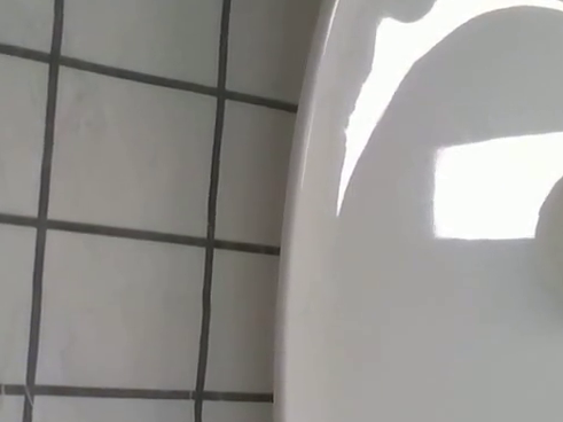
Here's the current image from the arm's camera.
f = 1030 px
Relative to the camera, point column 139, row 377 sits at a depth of 25 centimeters.
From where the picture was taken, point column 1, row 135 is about 23 centimeters away.
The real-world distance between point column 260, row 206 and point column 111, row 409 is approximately 7 centimeters.
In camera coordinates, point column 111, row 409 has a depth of 25 centimeters.
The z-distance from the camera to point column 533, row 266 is 33 centimeters.
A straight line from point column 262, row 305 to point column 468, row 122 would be 9 centimeters long.
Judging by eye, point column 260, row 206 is 28 centimeters from the camera.
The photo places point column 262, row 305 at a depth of 28 centimeters.
